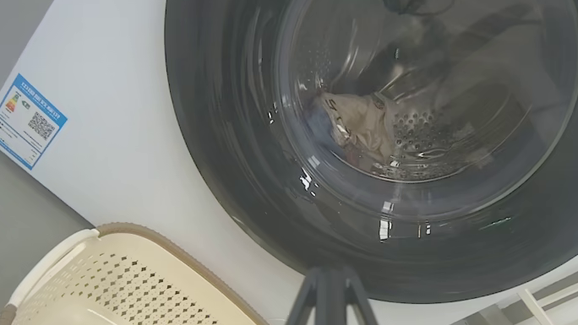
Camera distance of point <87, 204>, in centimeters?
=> 57.0
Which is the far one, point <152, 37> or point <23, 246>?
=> point <23, 246>
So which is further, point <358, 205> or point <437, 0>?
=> point <358, 205>
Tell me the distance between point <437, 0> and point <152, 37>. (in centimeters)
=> 28.4
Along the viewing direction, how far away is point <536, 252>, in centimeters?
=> 40.7
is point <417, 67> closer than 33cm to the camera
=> no
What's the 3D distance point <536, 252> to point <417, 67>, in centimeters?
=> 24.1
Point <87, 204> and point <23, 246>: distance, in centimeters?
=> 8.7
